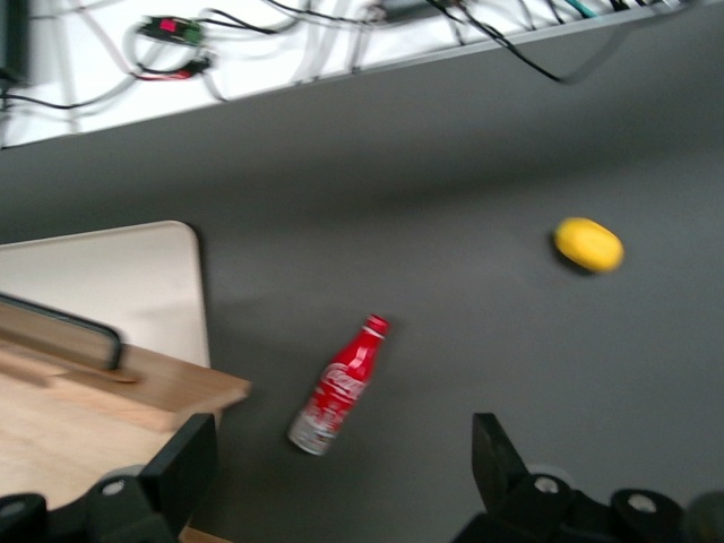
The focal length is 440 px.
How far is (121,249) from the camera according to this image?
61.8 centimetres

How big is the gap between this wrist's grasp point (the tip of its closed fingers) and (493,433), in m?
0.057

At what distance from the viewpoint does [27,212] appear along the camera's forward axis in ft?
2.065

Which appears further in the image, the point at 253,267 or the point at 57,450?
the point at 253,267

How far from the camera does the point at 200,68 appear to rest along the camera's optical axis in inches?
24.47

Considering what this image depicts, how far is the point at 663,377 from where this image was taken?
56.3cm

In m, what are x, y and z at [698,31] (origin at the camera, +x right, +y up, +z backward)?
(0.442, 0.322, -0.578)

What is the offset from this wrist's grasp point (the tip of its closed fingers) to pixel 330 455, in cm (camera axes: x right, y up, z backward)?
(-3.9, -19.5, -43.3)

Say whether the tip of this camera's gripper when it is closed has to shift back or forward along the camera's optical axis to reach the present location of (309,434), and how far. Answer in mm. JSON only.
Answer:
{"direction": "forward", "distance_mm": 389}

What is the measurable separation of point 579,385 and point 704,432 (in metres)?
0.166

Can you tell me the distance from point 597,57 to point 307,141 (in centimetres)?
41.2

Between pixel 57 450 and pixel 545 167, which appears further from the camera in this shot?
pixel 545 167

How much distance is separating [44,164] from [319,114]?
0.410 m

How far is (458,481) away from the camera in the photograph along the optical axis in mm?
575

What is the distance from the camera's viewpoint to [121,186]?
0.622 m

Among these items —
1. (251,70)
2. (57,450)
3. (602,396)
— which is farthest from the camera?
(251,70)

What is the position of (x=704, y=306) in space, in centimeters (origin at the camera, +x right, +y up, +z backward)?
(44.0, -4.4, -56.4)

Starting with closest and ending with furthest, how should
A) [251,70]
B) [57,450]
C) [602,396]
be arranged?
[57,450], [602,396], [251,70]

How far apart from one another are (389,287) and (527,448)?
279 mm

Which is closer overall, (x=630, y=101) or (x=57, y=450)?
(x=57, y=450)

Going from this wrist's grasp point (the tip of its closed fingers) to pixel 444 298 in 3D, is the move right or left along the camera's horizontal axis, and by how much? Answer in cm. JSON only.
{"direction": "right", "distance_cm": 11.3}

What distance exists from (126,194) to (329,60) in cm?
34.7

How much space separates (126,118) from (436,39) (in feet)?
1.500

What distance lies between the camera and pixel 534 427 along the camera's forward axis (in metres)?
0.571

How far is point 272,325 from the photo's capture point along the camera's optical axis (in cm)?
60.1

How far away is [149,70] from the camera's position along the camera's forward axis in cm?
62.7

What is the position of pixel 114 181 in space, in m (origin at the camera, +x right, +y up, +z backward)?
(-0.363, 0.130, -0.623)
